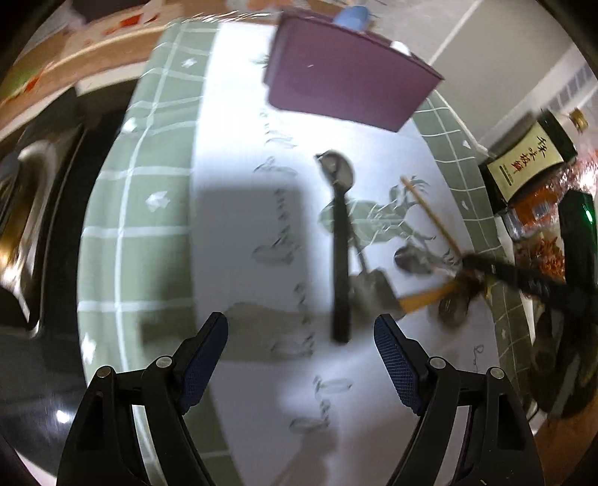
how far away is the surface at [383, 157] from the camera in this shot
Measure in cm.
22.2 centimeters
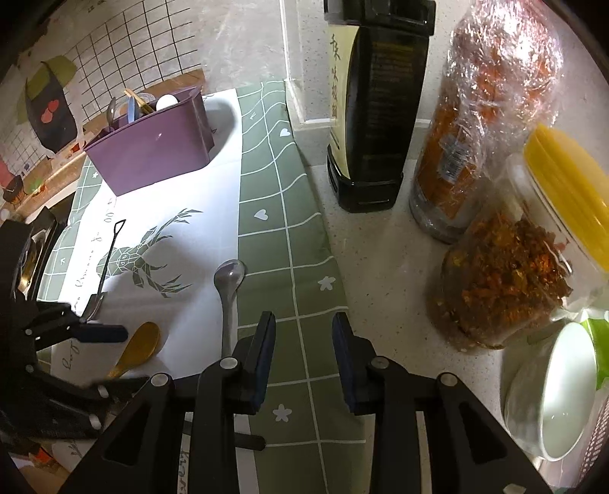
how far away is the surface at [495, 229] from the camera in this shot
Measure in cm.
11.7 centimeters
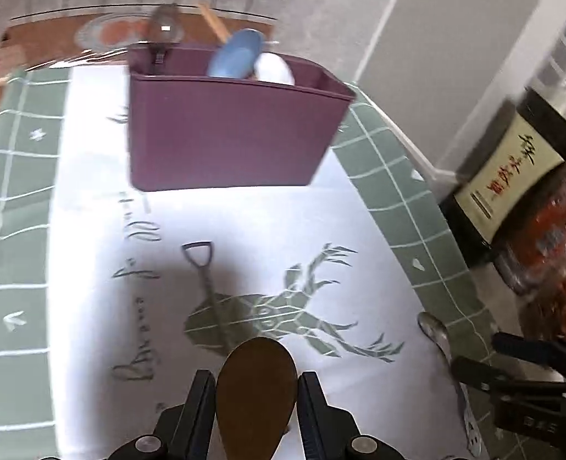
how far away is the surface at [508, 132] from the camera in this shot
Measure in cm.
28.5 centimeters
